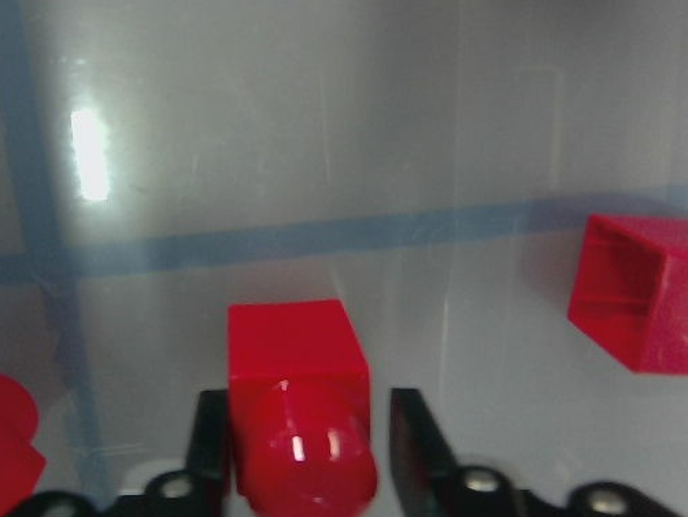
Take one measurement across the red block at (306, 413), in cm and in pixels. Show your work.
Actual size ≈ 2.9 cm
Edge pixels: (231, 419), (370, 408)
Size in the image = √((370 - 231)² + (419 - 408)²) = 139 px
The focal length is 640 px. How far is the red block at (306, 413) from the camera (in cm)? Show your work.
Depth = focal length × actual size / size in the image = 640 × 2.9 / 139 = 13.4 cm
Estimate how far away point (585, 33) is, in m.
0.164
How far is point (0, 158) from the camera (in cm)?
16.5
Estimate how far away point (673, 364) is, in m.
0.145
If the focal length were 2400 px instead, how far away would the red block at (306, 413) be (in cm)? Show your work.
Depth = focal length × actual size / size in the image = 2400 × 2.9 / 139 = 50.1 cm
